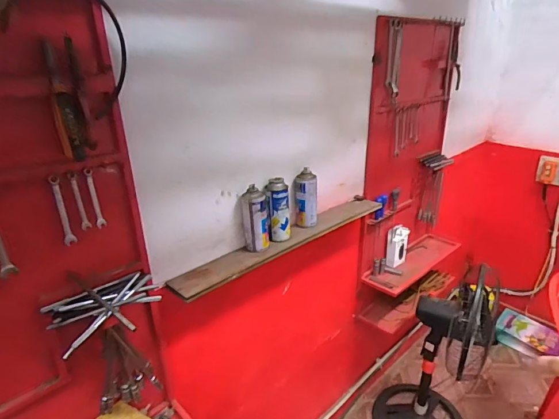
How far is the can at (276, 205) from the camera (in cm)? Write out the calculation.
Opposite edges: (275, 177), (282, 242)
True size ~ 18.4 cm
Size in the image = sqrt((282 - 275)**2 + (242 - 177)**2) = 65 px
Focal length ~ 380 px
Distance from the camera = focal length * true size / size in the image = 380 * 18.4 / 65 = 107.6 cm
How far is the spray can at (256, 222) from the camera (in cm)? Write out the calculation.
Opposite edges: (252, 184), (258, 251)
True size ~ 18.1 cm
Size in the image = sqrt((258 - 252)**2 + (251 - 184)**2) = 67 px
Distance from the camera = focal length * true size / size in the image = 380 * 18.1 / 67 = 102.7 cm
